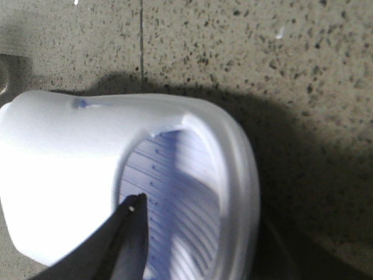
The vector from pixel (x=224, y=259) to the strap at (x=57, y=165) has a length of 87 mm.
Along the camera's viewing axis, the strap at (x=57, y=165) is 142 mm out.
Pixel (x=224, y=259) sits 101 mm from the camera.
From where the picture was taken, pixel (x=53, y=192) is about 146 mm away.
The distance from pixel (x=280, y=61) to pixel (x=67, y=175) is 103 mm.
